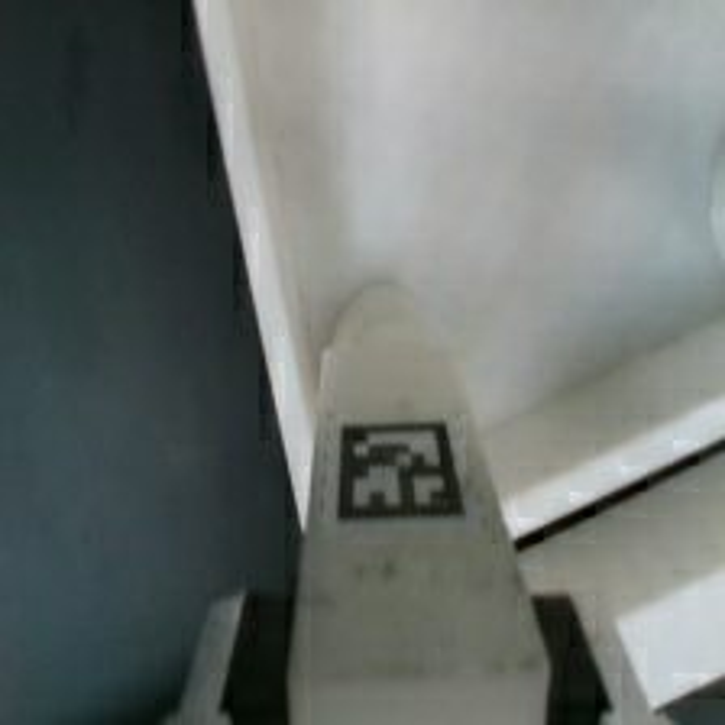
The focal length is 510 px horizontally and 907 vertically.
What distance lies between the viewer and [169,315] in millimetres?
148

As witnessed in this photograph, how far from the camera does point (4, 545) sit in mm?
158

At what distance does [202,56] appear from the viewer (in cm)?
13.6

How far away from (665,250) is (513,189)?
0.152 ft

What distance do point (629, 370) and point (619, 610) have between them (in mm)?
40

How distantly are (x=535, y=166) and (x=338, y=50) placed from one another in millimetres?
58

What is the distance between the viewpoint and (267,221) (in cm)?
11.7

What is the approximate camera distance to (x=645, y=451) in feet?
0.440

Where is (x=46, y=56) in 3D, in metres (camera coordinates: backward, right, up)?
(-0.134, -0.084, 0.044)

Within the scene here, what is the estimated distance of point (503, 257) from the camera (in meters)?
0.147

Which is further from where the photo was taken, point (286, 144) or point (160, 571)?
point (160, 571)

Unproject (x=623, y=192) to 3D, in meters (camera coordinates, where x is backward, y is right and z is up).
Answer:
(-0.145, 0.072, 0.026)

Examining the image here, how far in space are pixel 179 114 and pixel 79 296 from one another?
0.042 metres

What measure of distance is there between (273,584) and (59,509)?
66 mm

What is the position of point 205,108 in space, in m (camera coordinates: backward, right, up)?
(-0.138, -0.044, 0.038)

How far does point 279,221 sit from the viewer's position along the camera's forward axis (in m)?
0.135

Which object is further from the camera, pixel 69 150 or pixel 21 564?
pixel 21 564

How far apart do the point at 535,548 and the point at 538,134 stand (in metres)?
0.072

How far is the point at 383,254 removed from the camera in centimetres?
14.6

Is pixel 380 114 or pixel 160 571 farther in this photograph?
pixel 160 571

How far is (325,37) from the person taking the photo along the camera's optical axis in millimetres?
135
